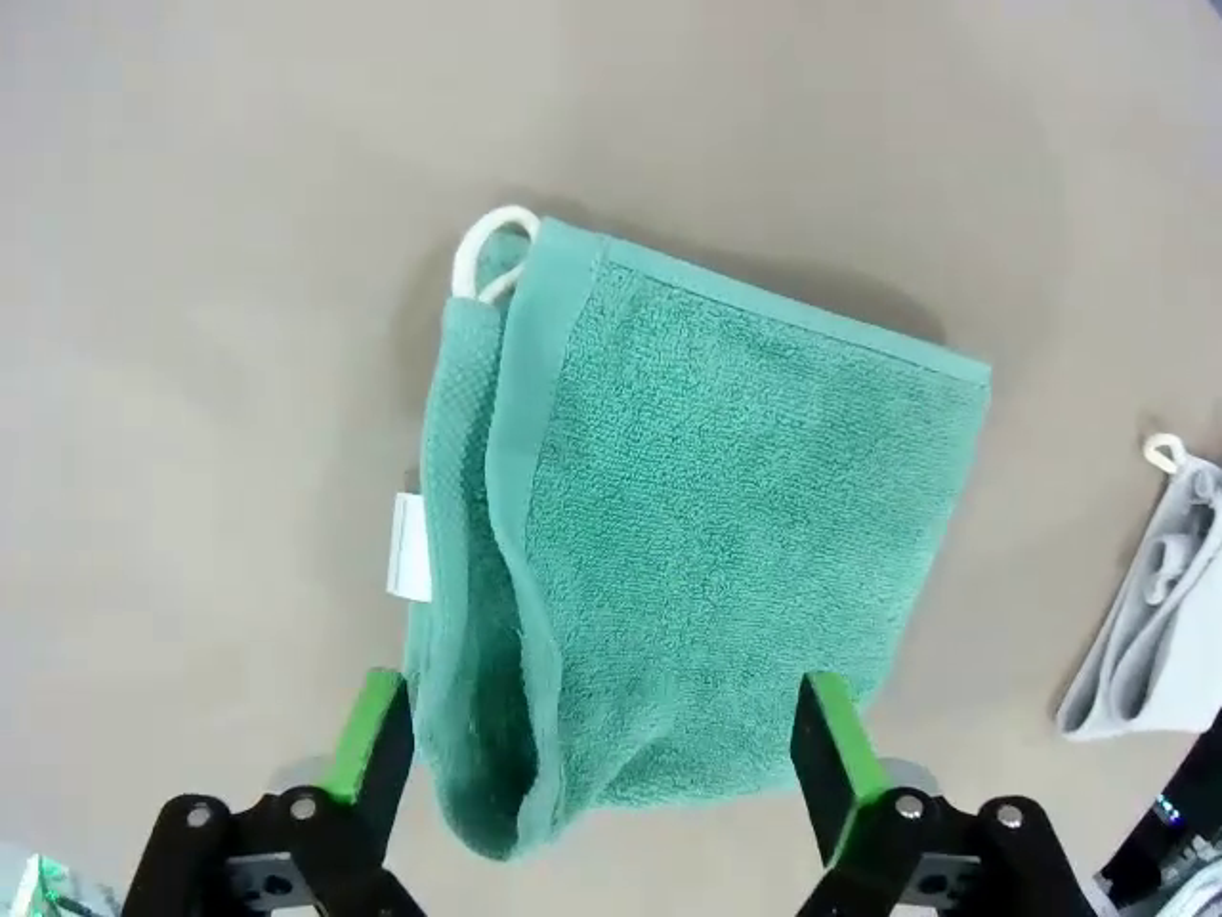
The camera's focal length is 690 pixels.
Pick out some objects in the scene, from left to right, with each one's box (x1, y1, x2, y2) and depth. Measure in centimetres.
teal towel: [407, 220, 989, 860], 19.7 cm
gray folded cloth: [1056, 434, 1222, 741], 27.7 cm

